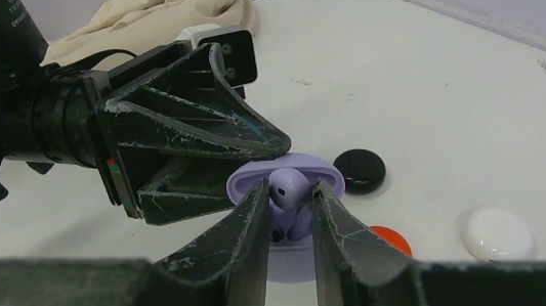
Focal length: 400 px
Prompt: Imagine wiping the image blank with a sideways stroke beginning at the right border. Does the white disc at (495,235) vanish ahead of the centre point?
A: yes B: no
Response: A

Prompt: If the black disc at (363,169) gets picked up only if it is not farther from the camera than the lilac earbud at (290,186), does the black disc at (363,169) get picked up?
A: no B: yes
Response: A

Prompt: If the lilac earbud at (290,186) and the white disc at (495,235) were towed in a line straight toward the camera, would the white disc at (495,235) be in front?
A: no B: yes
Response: A

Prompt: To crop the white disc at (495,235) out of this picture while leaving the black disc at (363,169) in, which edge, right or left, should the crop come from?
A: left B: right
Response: B

